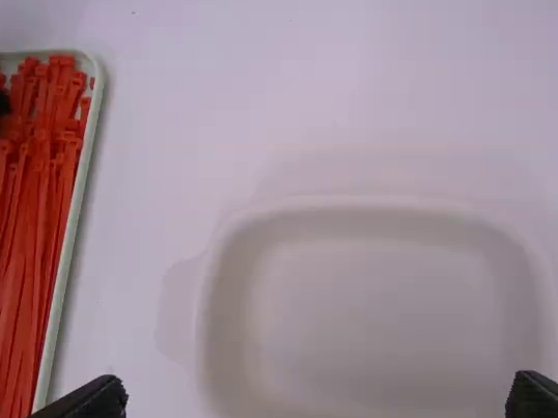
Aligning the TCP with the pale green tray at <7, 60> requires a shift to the left.
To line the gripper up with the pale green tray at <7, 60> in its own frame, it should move 10.5 inches left and 2.6 inches up.
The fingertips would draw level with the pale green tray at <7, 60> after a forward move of 12.2 inches.
